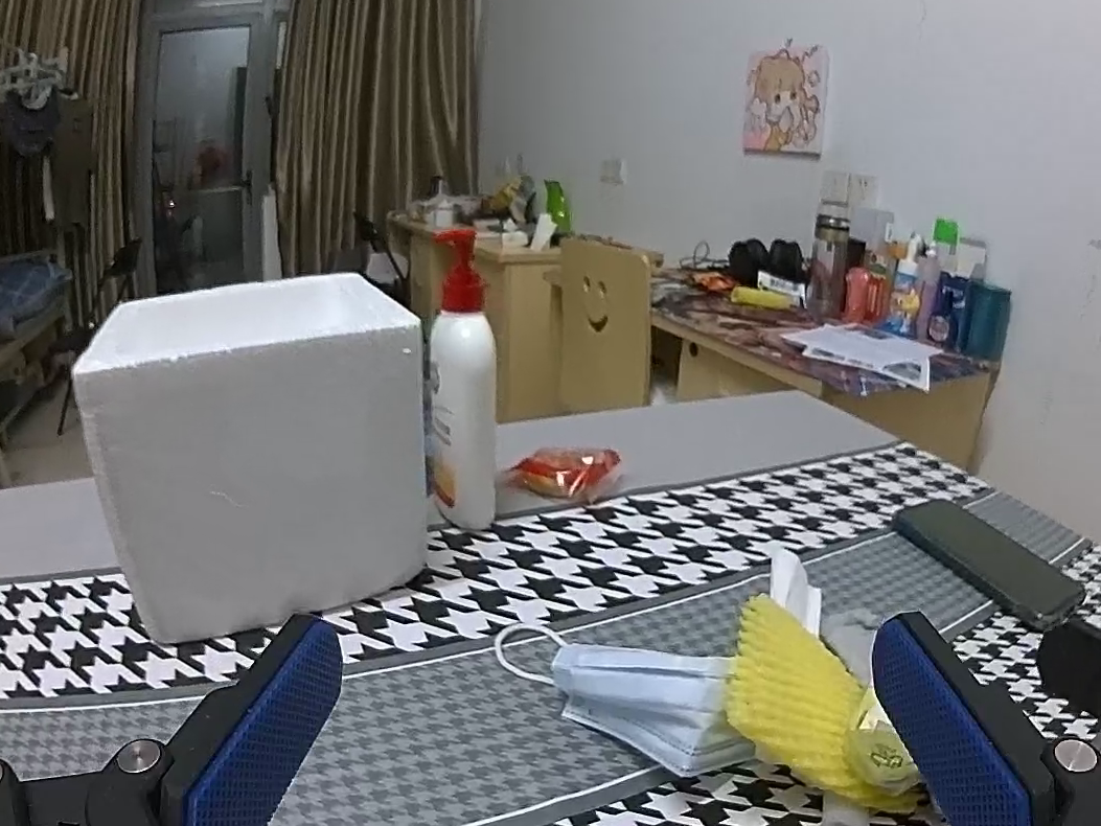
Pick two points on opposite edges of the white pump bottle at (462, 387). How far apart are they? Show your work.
True span ≈ 19.6 cm
Edges: (461, 229), (464, 527)
Span in the image = √((464 − 461)² + (527 − 229)²) = 298 px
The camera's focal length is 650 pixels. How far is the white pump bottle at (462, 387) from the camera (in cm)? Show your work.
Distance from the camera = focal length × true span / span in the image = 650 × 19.6 / 298 = 42.8 cm
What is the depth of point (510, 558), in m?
0.405
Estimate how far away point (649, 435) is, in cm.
60.9
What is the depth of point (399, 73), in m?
3.208
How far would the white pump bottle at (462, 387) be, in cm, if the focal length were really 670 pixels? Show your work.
Distance from the camera = focal length × true span / span in the image = 670 × 19.6 / 298 = 44.1 cm
